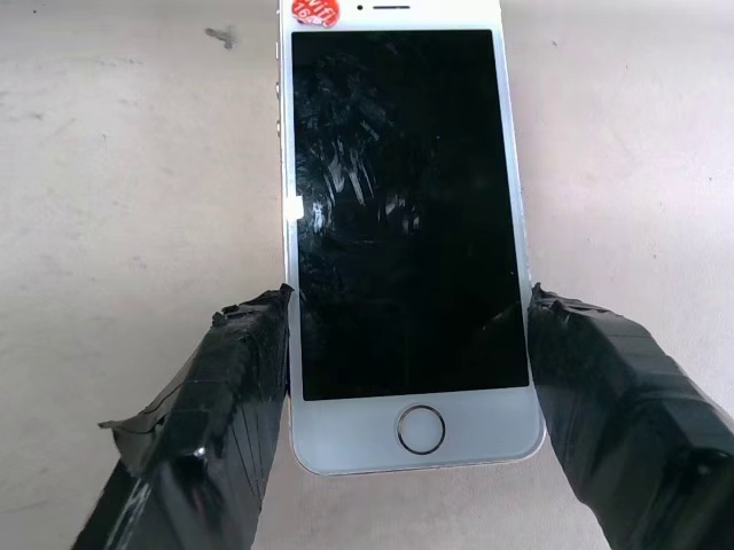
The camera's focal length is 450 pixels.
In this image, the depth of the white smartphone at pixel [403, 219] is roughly 102 mm.
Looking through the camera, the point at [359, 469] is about 93 mm away.
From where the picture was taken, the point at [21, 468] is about 96 mm away.
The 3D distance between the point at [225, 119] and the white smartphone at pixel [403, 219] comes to 55 mm.
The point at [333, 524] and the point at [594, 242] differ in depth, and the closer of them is the point at [333, 524].
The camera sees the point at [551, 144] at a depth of 128 mm.
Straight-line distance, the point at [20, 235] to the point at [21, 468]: 52 mm.
